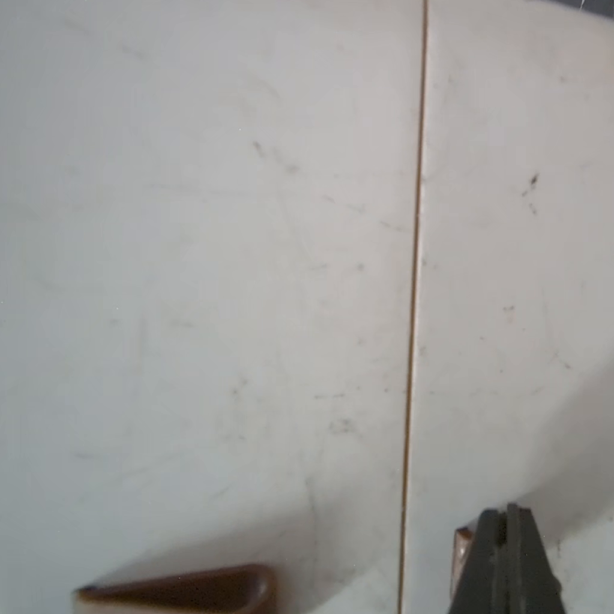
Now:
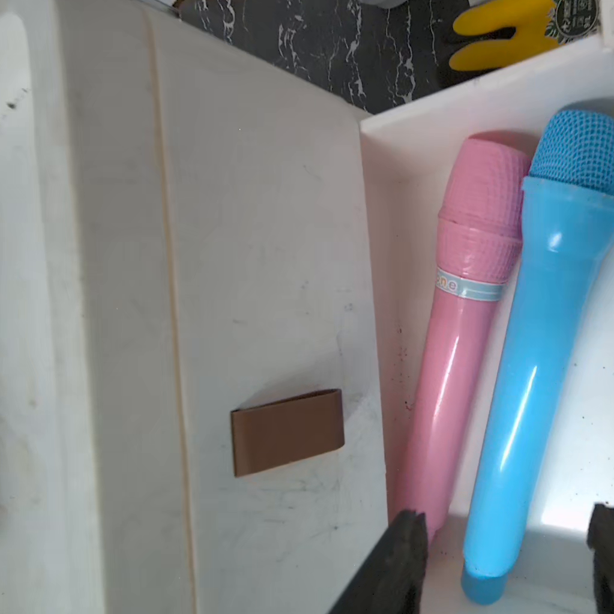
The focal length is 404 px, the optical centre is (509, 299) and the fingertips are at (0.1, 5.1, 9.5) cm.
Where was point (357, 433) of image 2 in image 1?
out of view
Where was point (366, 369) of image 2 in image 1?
[369, 531]
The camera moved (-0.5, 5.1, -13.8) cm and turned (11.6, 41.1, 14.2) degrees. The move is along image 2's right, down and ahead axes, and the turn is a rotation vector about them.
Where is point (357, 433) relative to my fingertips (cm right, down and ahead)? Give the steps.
Same point in image 1: out of view, so can't triangulate
Depth ≈ 17.5 cm
Right of the camera ≈ -6.6 cm
Down from the camera ≈ 5.4 cm
From the fingertips = (right, down, depth) - fingertips = (-6.6, 5.4, 17.5) - (0.1, 5.1, 9.5) = (-6.7, 0.3, 8.0) cm
If I closed now, would that point be between the fingertips? no
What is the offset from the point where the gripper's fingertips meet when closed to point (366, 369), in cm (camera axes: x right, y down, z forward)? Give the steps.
Same point in image 1: (369, 531)
Lens distortion: small
Without the rotation = (369, 531) rotated by (-11.6, -41.1, -14.2) degrees = (-128, 1080)
Shift in y = 1080 - 369 = 711 px
Pixels from centre = 1080 - 299 = 781 px
Depth = (focal length × move down - pixels from centre × move ahead) / shift = (404 × 5.1 - 781 × (-13.8)) / 711 = (2060.4 - (-10777.8)) / 711 = 12838.2 / 711 = 18.1 cm
Right of the camera ≈ -6.4 cm
Down from the camera ≈ 2.9 cm
From the fingertips = (right, down, depth) - fingertips = (-6.4, 2.9, 18.1) - (0.1, 5.1, 9.5) = (-6.5, -2.2, 8.6) cm
If I closed now, would that point be between the fingertips? no
